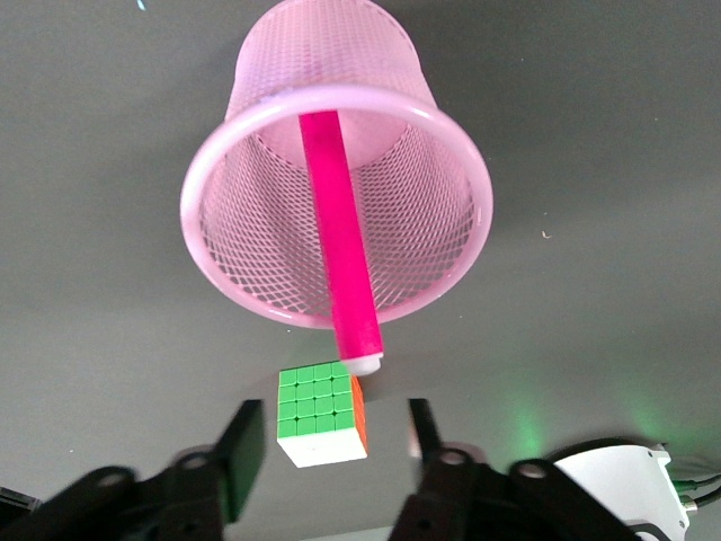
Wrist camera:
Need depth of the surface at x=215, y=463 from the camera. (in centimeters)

I'd estimate 11.6 centimeters.

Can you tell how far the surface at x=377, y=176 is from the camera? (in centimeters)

It's about 21.1 centimeters away.

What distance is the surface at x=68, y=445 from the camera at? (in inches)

That's 16.8 inches.

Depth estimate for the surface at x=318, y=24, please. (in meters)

Estimated at 0.146 meters.

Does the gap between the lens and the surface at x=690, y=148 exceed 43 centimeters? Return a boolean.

False

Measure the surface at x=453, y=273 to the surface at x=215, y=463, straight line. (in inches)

Estimated: 3.6 inches.

